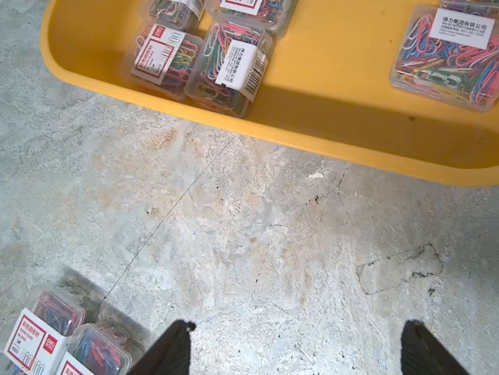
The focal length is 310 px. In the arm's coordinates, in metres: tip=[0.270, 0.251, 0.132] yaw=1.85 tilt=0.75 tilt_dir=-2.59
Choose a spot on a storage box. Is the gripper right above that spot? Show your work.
Storage box: at (319, 121)
Where the gripper would land: (336, 290)
Error right in the image ≈ -0.010 m
Error up in the image ≈ 0.116 m
Image right, in the arm's axes = (cos(yaw), sin(yaw)) = (cos(1.85), sin(1.85)) = (-0.276, 0.961)
Image up, in the arm's axes = (-sin(yaw), cos(yaw)) = (-0.961, -0.276)
Move = error right · image right + error up · image up = -0.010 · (-0.276, 0.961) + 0.116 · (-0.961, -0.276) = (-0.109, -0.042) m
New position = tip + move = (0.270, 0.251) + (-0.109, -0.042) = (0.161, 0.209) m
Length of the move = √((-0.109)² + (-0.042)²) = 0.117 m
Lined up (within 0.02 m)? 0.117 ≥ 0.02, so no
